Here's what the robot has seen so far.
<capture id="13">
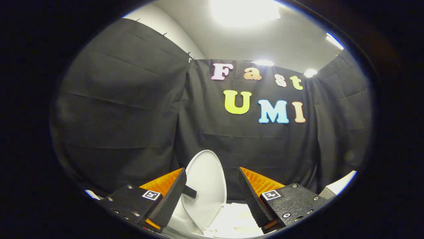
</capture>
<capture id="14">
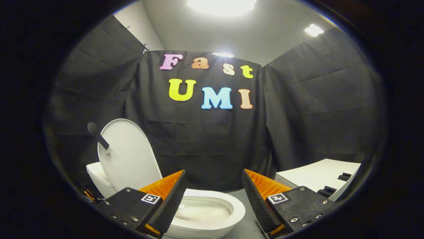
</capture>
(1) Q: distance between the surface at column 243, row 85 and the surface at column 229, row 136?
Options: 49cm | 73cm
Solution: 73cm
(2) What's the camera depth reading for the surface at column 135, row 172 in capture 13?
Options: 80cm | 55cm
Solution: 55cm
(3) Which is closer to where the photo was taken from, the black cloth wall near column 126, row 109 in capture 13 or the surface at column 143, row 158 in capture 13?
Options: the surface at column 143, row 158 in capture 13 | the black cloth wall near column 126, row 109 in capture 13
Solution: the black cloth wall near column 126, row 109 in capture 13
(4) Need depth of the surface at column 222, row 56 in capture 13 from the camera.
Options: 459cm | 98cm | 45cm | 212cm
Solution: 212cm
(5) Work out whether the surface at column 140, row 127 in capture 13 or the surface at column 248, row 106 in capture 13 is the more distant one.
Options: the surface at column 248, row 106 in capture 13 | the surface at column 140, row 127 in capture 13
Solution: the surface at column 248, row 106 in capture 13
